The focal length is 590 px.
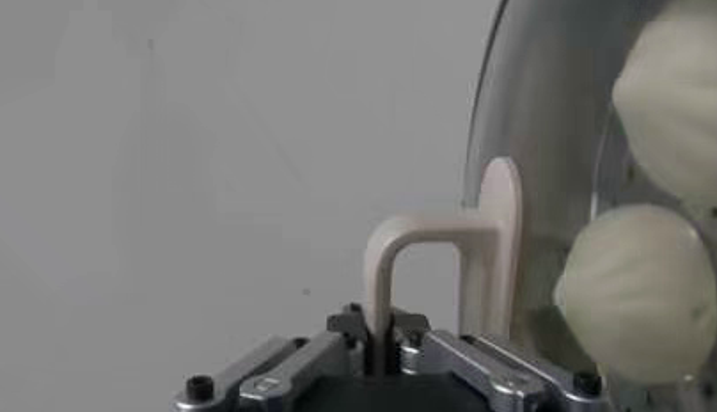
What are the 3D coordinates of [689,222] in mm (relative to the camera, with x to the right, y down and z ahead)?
(136, 7, 241)

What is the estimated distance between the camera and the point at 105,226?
0.527 m

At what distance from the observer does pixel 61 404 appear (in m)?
0.544

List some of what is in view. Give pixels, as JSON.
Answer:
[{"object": "glass cover", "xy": [535, 82]}]

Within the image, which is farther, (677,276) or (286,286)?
(286,286)

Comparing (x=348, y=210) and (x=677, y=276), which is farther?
(x=348, y=210)

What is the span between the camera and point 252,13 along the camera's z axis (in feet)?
1.683

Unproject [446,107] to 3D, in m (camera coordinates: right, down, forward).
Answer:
(0.080, -0.091, 0.536)

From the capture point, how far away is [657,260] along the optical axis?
9.09 inches

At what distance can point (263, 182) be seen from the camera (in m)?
0.532

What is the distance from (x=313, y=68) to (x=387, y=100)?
0.074 meters

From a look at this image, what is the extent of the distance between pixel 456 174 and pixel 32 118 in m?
0.389

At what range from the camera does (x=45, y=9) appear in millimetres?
501

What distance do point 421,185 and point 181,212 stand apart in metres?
0.222

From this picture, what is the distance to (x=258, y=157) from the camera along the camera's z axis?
1.736ft

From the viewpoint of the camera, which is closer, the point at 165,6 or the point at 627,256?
the point at 627,256

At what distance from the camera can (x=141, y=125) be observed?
0.518m

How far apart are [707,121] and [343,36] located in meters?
0.384
